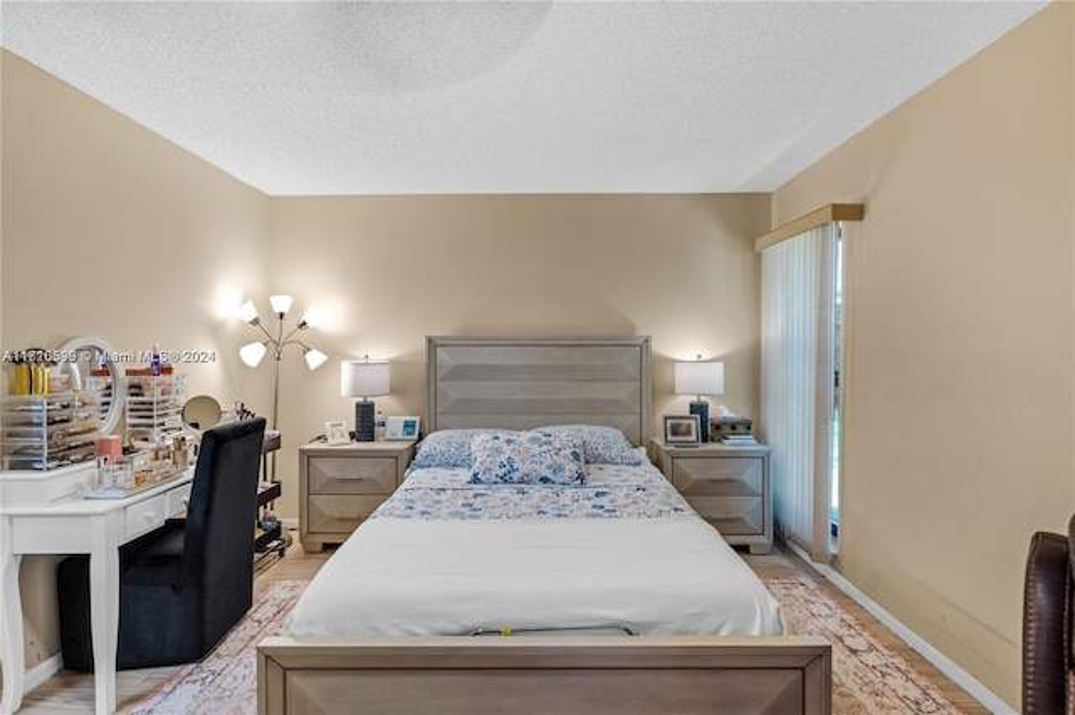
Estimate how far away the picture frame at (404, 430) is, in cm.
405.5
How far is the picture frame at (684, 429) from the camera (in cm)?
391.2
